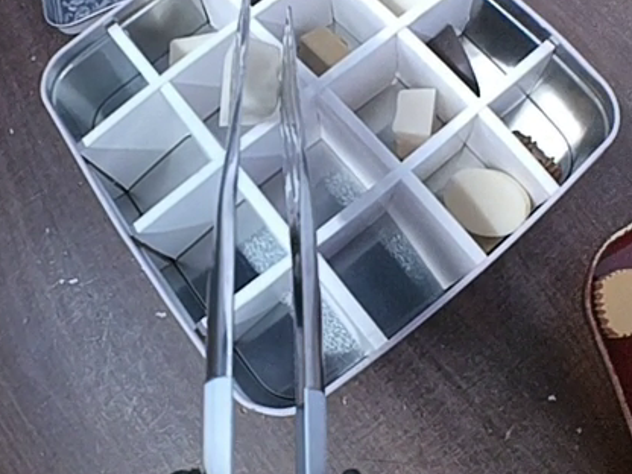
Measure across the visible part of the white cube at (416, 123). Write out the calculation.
Real span ≈ 1.5 cm
Endpoints: (394, 121), (432, 125)
Span in pixels = sqrt((432 - 394)^2 + (125 - 121)^2) = 38 px
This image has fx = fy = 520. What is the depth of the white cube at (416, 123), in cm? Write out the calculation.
Depth = focal length * real span / span in pixels = 520 * 1.5 / 38 = 20.5 cm
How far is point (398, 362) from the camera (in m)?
0.210
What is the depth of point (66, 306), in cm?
24.5
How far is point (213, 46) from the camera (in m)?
0.204
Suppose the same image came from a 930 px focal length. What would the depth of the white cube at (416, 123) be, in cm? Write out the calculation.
Depth = focal length * real span / span in pixels = 930 * 1.5 / 38 = 36.7 cm
